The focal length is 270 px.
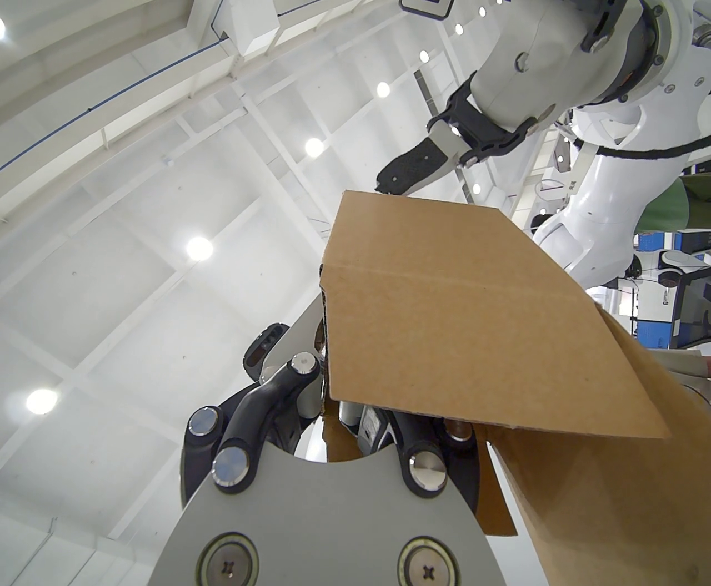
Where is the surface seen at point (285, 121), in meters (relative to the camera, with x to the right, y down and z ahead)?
(-0.634, -1.944, 3.141)

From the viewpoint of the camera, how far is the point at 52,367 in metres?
2.600

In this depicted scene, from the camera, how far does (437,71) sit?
3880 millimetres

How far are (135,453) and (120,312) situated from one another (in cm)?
167.8

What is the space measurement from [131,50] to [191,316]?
2.869 m

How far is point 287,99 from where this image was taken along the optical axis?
312.6 cm

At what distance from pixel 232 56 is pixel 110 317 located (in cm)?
298.5

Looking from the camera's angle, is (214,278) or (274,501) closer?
(274,501)

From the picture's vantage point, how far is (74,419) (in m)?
2.713

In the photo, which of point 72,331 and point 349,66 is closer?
point 72,331

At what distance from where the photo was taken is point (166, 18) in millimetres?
2568

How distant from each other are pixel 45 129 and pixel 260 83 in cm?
217.3

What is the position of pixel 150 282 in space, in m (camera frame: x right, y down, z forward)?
(-2.022, -0.013, 2.876)

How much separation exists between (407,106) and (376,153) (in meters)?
0.939

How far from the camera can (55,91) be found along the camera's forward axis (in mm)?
2327

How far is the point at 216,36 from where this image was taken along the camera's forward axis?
2.716 metres

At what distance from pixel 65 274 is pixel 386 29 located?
4.954 metres

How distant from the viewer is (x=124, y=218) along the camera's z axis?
8.844 feet

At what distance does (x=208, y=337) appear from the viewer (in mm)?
3147

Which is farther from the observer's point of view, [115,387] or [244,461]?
[115,387]

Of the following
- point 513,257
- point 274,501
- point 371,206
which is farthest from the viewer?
point 371,206

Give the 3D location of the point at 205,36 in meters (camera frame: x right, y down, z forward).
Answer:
(-1.442, -2.724, 2.759)

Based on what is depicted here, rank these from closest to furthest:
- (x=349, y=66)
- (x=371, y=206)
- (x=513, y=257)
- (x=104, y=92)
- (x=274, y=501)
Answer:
(x=274, y=501) → (x=513, y=257) → (x=371, y=206) → (x=104, y=92) → (x=349, y=66)
